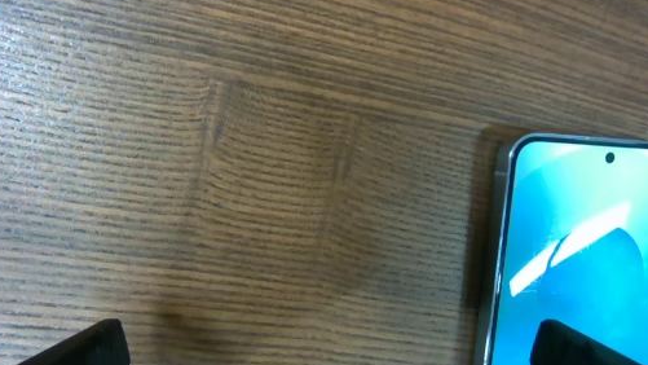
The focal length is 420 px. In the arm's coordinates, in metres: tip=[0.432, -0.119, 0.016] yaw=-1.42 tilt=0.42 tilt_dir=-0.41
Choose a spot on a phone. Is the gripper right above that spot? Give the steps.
Phone: at (594, 193)
Spot straight below the gripper: (309, 301)
Offset right in the picture ≈ 0.090 m
Offset up in the picture ≈ 0.031 m
Picture right, in the arm's axes = (cos(yaw), sin(yaw)) = (cos(-1.42), sin(-1.42)) = (0.150, -0.989)
Picture up, in the arm's axes = (-sin(yaw), cos(yaw)) = (0.989, 0.150)
Move = offset right × picture right + offset up × picture up = 0.090 × (0.150, -0.989) + 0.031 × (0.989, 0.150) = (0.044, -0.084) m
Goal = tip + move = (0.432, -0.119) + (0.044, -0.084) = (0.476, -0.203) m
Distance to move = √(0.044² + (-0.084)²) = 0.095 m
Lined up (within 0.02 m)? 0.095 ≥ 0.02, so no
